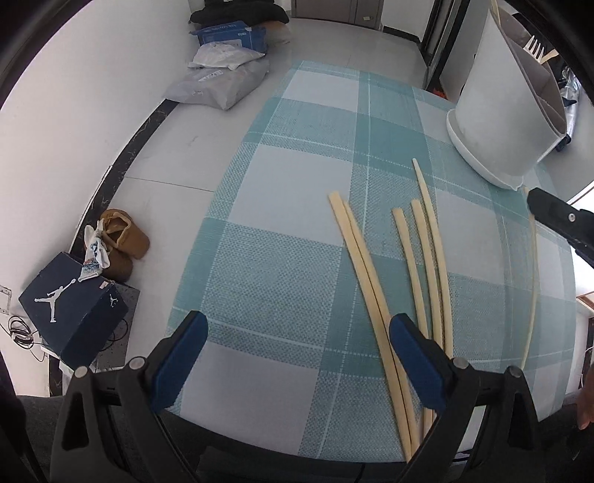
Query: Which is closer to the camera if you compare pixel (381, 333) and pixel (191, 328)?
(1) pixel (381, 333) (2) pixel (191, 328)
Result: (2)
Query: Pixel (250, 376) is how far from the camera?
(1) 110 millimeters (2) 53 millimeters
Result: (1)
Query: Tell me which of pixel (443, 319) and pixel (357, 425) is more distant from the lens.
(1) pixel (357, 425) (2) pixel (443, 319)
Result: (2)
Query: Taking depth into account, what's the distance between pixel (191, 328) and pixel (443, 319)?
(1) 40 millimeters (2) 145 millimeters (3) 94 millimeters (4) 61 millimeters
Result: (2)
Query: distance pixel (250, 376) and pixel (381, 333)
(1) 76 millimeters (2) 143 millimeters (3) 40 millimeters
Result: (1)
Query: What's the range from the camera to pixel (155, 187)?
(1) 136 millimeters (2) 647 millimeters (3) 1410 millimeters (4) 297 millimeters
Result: (2)
